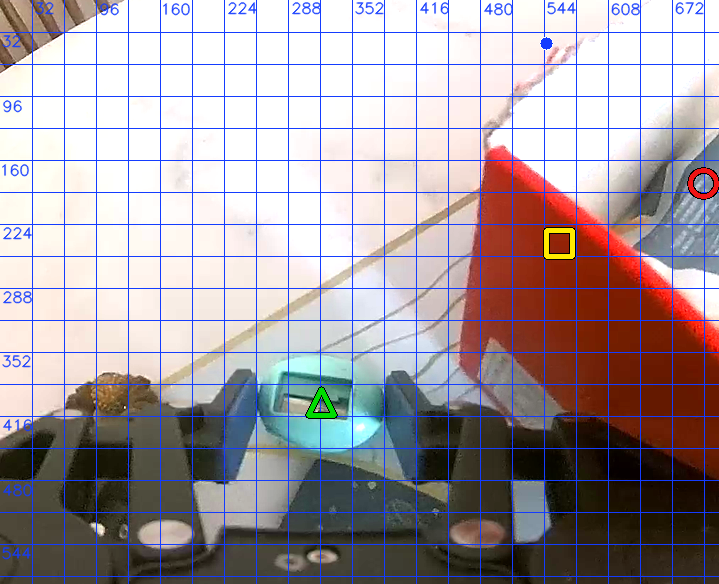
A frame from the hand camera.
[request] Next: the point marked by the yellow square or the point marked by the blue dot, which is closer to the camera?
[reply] Between the point marked by the yellow square and the point marked by the blue dot, the one closer to the camera is the point marked by the yellow square.
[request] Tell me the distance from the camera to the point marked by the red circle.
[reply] The point marked by the red circle has a depth from the camera of 14.9 centimeters.
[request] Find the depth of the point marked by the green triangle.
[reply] The point marked by the green triangle is at a depth of 13.8 centimeters.
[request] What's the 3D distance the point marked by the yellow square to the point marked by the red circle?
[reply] Straight-line distance, the point marked by the yellow square to the point marked by the red circle: 11.1 centimeters.
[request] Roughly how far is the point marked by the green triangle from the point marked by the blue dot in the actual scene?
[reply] Measured point to point, the point marked by the green triangle and the point marked by the blue dot are 22.1 centimeters apart.
